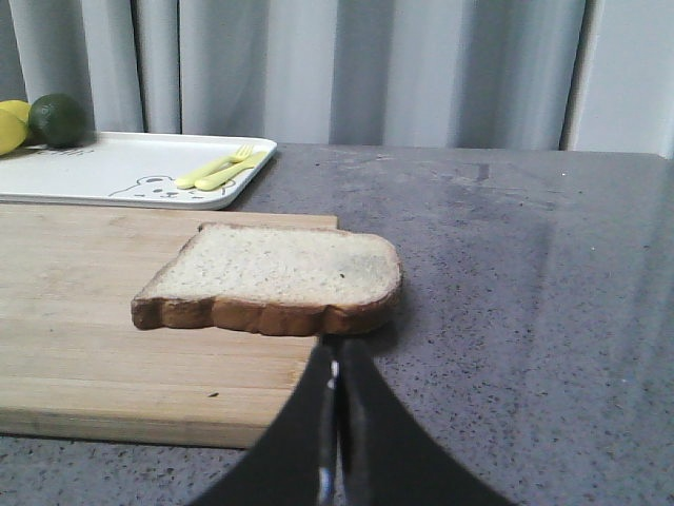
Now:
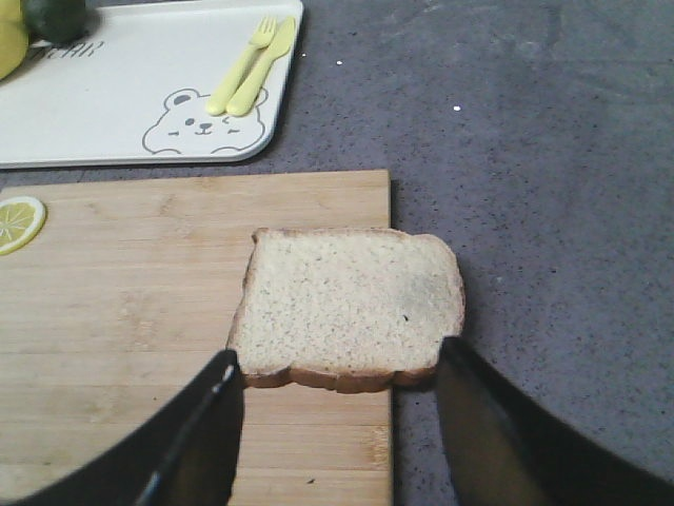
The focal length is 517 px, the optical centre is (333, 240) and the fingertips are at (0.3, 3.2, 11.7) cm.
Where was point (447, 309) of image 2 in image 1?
[383, 274]
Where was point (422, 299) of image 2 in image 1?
[360, 268]
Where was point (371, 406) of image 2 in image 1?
[296, 345]
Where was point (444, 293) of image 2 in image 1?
[382, 266]
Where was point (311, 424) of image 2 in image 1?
[225, 354]
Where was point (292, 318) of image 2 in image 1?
[225, 271]
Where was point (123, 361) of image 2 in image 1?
[28, 304]
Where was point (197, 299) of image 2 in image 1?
[126, 272]
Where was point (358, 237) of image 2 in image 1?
[303, 232]
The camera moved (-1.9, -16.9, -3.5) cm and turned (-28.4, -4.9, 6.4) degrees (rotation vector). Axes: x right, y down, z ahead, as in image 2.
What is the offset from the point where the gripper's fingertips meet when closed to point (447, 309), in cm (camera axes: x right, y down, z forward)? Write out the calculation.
Match in image 1: (383, 274)
Lens distortion: small
With the camera's turn undone = (383, 274) rotated by (28.4, 4.9, -6.4) degrees = (425, -8)
Shift in y = -8 - 309 = -317 px
Pixels from centre = -8 - 240 = -248 px
Depth = (focal length * move down - pixels from centre * move ahead) / shift = (517 * (-16.9) - (-248) * (-3.5)) / (-317) = (-8737.3 - 868) / (-317) = -9605.3 / (-317) = 30.3 cm
Right of the camera = (x - centre x) * depth / focal length = (447 - 333) * 30.3 / 517 = 6.7 cm
Down from the camera = (y - centre y) * depth / focal length = (309 - 240) * 30.3 / 517 = 4.0 cm
Offset = (right, down, depth) - fingertips = (6.7, 4.0, 30.3) - (0.3, 3.2, 11.7) = (6.4, 0.8, 18.6) cm
Between the fingers? no
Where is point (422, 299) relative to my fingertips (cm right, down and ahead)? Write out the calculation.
Match in image 1: (360, 268)
Lens distortion: small
With the camera's turn undone = (360, 268) rotated by (28.4, 4.9, -6.4) degrees = (398, -12)
Shift in y = -12 - 299 = -311 px
Pixels from centre = -12 - 240 = -252 px
Depth = (focal length * move down - pixels from centre * move ahead) / shift = (517 * (-16.9) - (-252) * (-3.5)) / (-311) = (-8737.3 - 882) / (-311) = -9619.3 / (-311) = 30.9 cm
Right of the camera = (x - centre x) * depth / focal length = (422 - 333) * 30.9 / 517 = 5.3 cm
Down from the camera = (y - centre y) * depth / focal length = (299 - 240) * 30.9 / 517 = 3.5 cm
Offset = (right, down, depth) - fingertips = (5.3, 3.5, 30.9) - (0.3, 3.2, 11.7) = (5.0, 0.3, 19.2) cm
Between the fingers? no
